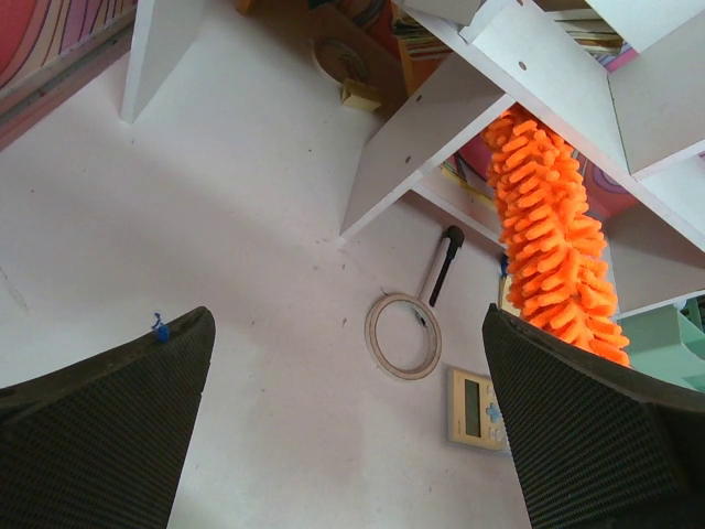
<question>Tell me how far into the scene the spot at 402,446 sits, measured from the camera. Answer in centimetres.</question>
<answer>42.4cm</answer>
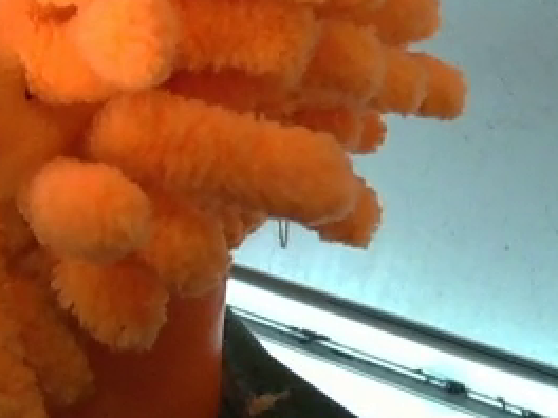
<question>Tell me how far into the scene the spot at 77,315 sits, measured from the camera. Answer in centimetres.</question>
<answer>8.1cm</answer>
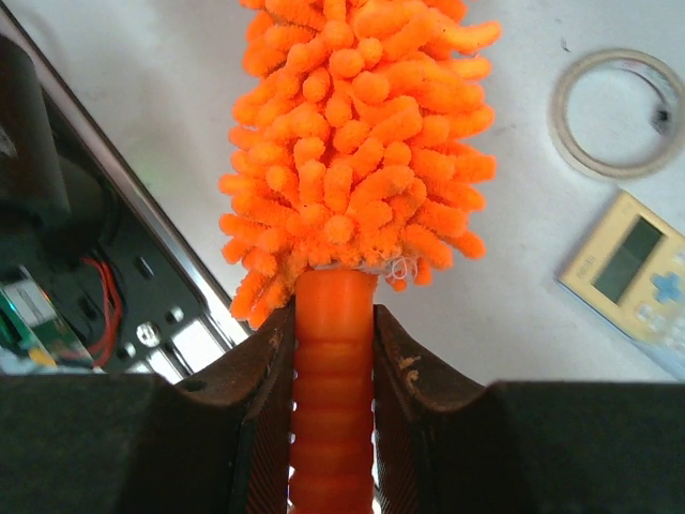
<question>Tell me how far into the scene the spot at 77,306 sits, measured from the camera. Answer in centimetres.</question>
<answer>25.3cm</answer>
